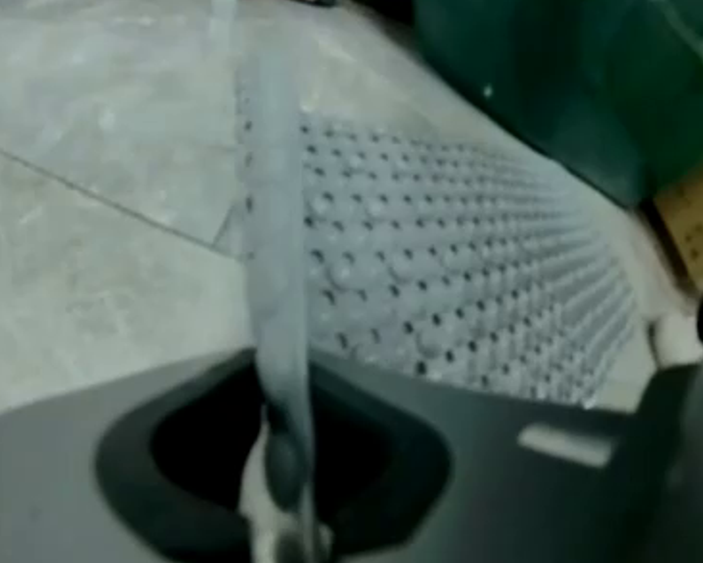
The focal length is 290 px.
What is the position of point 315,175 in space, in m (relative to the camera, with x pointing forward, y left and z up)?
(0.227, 0.027, 0.086)

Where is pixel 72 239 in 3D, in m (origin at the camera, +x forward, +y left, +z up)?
(0.122, 0.166, 0.016)

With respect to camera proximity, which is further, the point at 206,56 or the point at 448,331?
the point at 206,56

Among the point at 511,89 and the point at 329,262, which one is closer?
the point at 329,262

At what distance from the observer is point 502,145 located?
1.538 feet

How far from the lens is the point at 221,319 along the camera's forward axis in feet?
0.508

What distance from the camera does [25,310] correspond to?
0.320 ft

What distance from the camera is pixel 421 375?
198 millimetres

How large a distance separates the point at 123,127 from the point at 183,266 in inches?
5.61

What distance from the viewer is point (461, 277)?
0.254m

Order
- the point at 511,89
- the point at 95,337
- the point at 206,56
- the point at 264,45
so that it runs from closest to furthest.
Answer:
the point at 95,337, the point at 206,56, the point at 264,45, the point at 511,89

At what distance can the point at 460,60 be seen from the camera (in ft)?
1.497

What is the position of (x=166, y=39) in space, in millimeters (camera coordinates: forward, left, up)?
(232, 222, 307)

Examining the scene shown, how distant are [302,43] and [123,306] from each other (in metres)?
0.461

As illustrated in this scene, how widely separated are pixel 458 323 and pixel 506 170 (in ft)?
0.966

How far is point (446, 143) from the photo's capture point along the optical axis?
357mm

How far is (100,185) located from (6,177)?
8.0 cm

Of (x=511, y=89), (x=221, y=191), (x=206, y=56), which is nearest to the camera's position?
(x=221, y=191)

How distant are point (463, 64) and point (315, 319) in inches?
21.97

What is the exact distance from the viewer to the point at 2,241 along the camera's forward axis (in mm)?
96

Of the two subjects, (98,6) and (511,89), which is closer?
(98,6)

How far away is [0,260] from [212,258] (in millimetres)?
138

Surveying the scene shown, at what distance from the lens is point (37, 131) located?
121 millimetres
